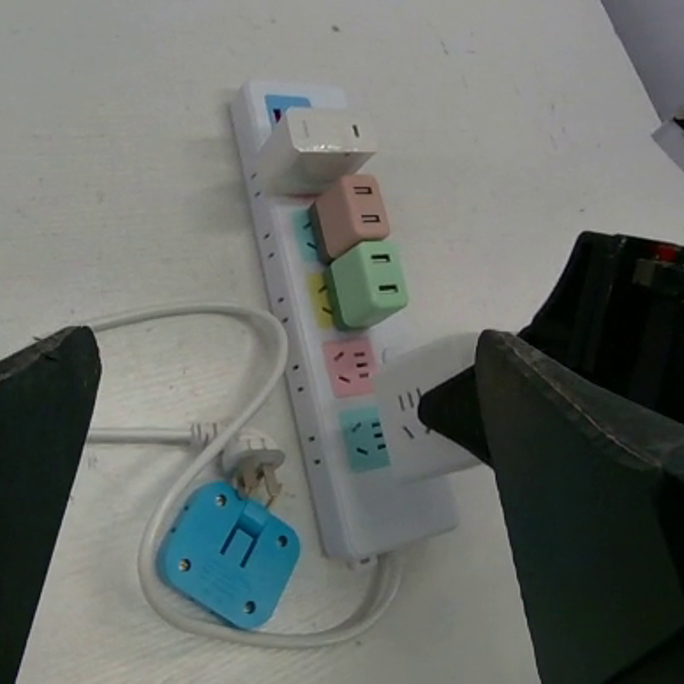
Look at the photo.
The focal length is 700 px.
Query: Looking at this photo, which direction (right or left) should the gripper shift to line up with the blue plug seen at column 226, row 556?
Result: left
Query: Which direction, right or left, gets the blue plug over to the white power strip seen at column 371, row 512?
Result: right
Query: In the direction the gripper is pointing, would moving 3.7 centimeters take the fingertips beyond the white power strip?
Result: No
